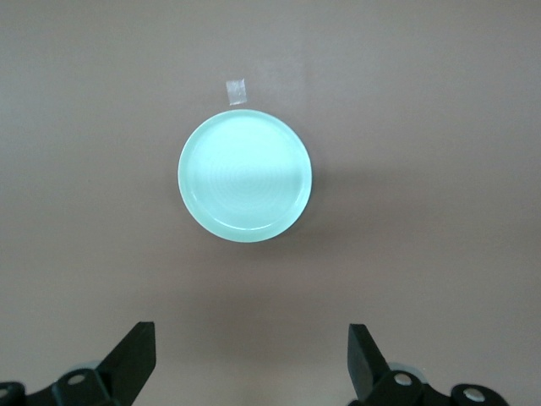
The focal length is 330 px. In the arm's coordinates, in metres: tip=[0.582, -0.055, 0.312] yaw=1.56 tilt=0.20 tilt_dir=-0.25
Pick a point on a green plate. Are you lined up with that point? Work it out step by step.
Green plate: at (244, 174)
Where the gripper would land: (275, 189)
Gap right in the image ≈ -0.043 m
Gap up in the image ≈ 0.022 m
Image right, in the arm's axes = (cos(yaw), sin(yaw)) = (cos(1.56), sin(1.56)) = (0.011, 1.000)
Image up, in the arm's axes = (-sin(yaw), cos(yaw)) = (-1.000, 0.011)
Move = gap right × image right + gap up × image up = -0.043 × (0.011, 1.000) + 0.022 × (-1.000, 0.011) = (-0.022, -0.043) m
Target = tip + move = (0.582, -0.055) + (-0.022, -0.043) = (0.560, -0.098) m
Length of the move = √((-0.022)² + (-0.043)²) = 0.048 m
Lined up (within 0.02 m)? 0.048 ≥ 0.02, so no
